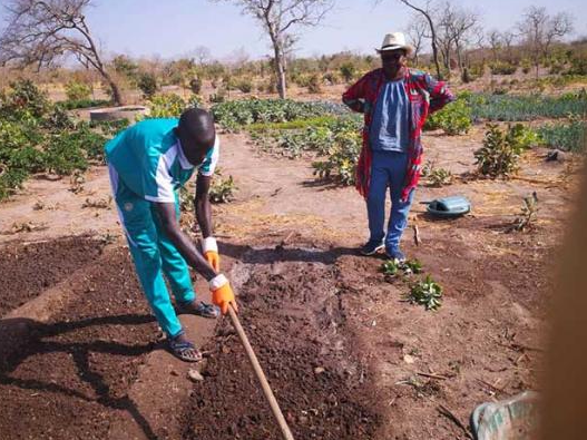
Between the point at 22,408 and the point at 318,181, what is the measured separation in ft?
18.0

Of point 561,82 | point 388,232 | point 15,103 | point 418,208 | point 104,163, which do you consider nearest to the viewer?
point 388,232

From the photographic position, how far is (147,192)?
2.59 metres

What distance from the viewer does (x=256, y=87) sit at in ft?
100

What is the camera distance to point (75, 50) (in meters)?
22.1

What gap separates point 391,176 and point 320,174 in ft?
11.2

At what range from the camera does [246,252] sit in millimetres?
4822

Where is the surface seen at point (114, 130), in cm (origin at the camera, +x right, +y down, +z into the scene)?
(-474, -236, 1266)

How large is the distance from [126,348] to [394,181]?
2.53 metres

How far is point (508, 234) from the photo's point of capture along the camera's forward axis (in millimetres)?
5010

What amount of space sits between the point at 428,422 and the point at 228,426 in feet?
3.45

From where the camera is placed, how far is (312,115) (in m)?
15.4

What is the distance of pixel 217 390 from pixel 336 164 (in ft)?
16.8

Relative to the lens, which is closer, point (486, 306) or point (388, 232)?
point (486, 306)

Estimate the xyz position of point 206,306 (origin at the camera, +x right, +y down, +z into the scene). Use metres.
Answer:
(-0.67, 0.67, 3.73)

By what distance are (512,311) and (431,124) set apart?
8787 millimetres

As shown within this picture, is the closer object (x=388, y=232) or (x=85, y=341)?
(x=85, y=341)

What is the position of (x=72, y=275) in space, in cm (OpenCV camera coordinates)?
(-200, 50, 436)

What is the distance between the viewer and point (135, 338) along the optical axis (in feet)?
11.3

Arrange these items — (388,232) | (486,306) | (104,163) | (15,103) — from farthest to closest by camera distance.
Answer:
(15,103), (104,163), (388,232), (486,306)

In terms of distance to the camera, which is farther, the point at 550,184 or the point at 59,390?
the point at 550,184

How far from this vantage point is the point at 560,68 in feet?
90.5

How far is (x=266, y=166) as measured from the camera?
9.22 m
